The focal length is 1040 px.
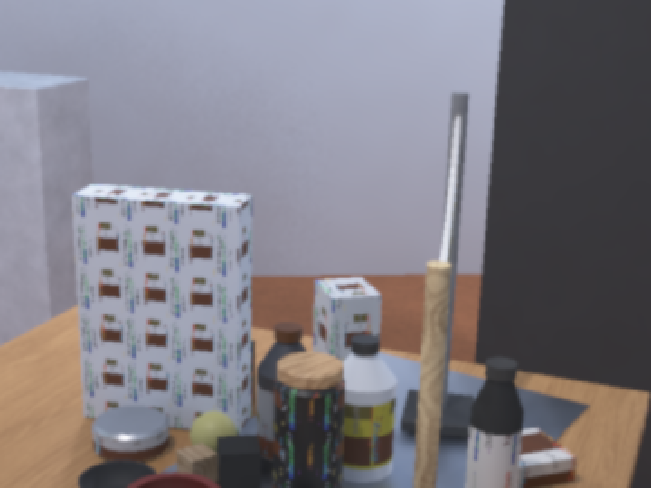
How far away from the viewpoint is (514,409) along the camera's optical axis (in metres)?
0.996

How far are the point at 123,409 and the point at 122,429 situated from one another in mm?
52

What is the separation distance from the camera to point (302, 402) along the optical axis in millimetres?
988

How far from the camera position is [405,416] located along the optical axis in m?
1.218

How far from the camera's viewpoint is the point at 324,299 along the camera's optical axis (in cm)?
131.2

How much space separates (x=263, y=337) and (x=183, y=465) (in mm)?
445

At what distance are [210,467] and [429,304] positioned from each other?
306 mm

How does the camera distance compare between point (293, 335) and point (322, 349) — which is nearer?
point (293, 335)

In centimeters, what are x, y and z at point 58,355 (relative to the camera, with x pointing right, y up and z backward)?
(-36.8, -15.3, -141.5)

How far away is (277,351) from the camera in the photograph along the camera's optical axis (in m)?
1.085

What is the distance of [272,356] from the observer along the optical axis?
1086 millimetres

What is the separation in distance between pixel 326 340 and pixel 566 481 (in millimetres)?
354

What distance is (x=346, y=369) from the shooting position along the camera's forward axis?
3.546 ft

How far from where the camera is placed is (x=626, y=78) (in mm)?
2338

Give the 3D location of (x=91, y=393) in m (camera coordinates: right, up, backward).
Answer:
(-0.277, -0.176, -1.212)

